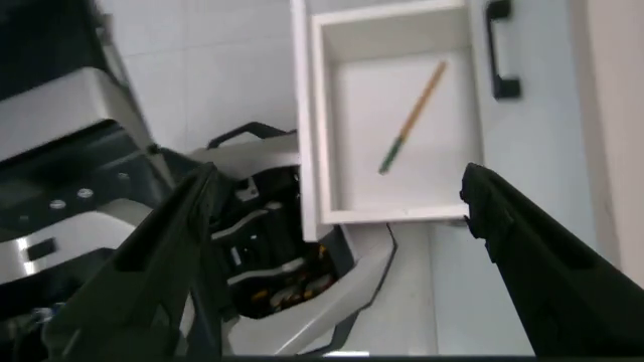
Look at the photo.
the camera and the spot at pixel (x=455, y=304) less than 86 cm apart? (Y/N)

Y.

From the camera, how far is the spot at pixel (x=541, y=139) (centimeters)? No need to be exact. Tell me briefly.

The distance between the lens and the spot at pixel (x=541, y=139) is 27 cm.

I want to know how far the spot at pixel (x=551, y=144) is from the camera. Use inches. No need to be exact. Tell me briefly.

Relative to the camera, the spot at pixel (x=551, y=144) sits at a depth of 10 in.

